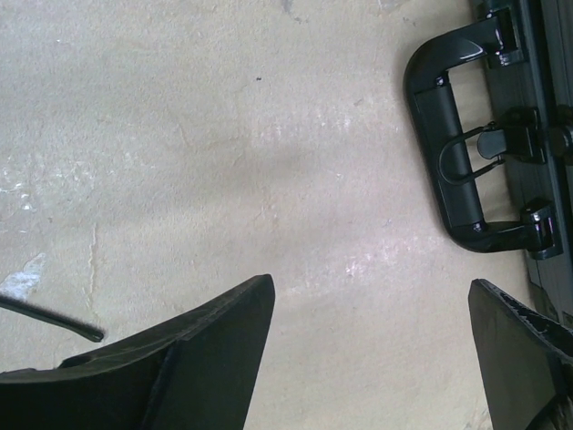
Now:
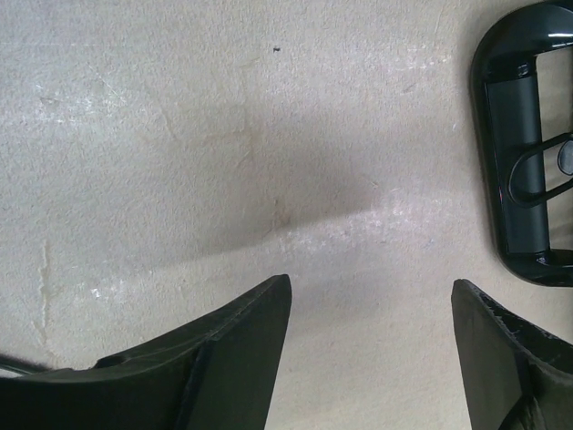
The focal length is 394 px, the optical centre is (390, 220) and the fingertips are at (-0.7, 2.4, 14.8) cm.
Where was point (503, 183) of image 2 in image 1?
[437, 168]
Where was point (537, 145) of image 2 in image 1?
[458, 136]
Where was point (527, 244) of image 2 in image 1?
[464, 217]
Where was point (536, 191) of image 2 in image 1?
[464, 173]
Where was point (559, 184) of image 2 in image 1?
[482, 166]
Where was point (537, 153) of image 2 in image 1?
[459, 142]
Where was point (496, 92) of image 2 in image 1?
[422, 99]
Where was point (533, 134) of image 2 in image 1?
[454, 128]
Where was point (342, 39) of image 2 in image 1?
[305, 69]
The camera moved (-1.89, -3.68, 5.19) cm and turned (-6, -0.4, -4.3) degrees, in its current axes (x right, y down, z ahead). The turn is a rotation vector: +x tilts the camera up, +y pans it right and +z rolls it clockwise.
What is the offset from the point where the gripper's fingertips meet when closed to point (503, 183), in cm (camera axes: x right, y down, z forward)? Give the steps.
Same point in image 1: (437, 168)
Lens distortion: small
With the camera's turn undone = (437, 168) rotated by (6, 0.4, 4.3) degrees = (446, 129)
Shift in x = 446 − 503 = -57 px
Pixels from centre = 446 − 390 = 56 px
Depth = (focal length × move right − pixels from centre × move ahead) / shift = (394 × (-1.89) − 56 × 5.19) / (-57) = (-744.66 − 290.64) / (-57) = -1035.3 / (-57) = 18.2 cm
Right of the camera = (x − centre x) × depth / focal length = (503 − 390) × 18.2 / 394 = 5.2 cm
Down from the camera = (y − centre y) × depth / focal length = (183 − 220) × 18.2 / 394 = -1.7 cm
From the fingertips = (right, down, depth) − fingertips = (5.2, -1.7, 18.2) − (-0.7, 2.4, 14.8) = (5.9, -4.1, 3.4) cm
Is that point where the fingertips would close? no
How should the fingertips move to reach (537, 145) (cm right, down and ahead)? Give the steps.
Same point in image 1: (458, 136)
Lens distortion: small
With the camera's turn undone = (458, 136) rotated by (6, 0.4, 4.3) degrees = (471, 97)
Shift in x = 471 − 537 = -66 px
Pixels from centre = 471 − 390 = 81 px
Depth = (focal length × move right − pixels from centre × move ahead) / shift = (394 × (-1.89) − 81 × 5.19) / (-66) = (-744.66 − 420.39) / (-66) = -1165.05 / (-66) = 17.7 cm
Right of the camera = (x − centre x) × depth / focal length = (537 − 390) × 17.7 / 394 = 6.6 cm
Down from the camera = (y − centre y) × depth / focal length = (145 − 220) × 17.7 / 394 = -3.4 cm
From the fingertips = (right, down, depth) − fingertips = (6.6, -3.4, 17.7) − (-0.7, 2.4, 14.8) = (7.3, -5.8, 2.9) cm
Is that point where the fingertips would close? no
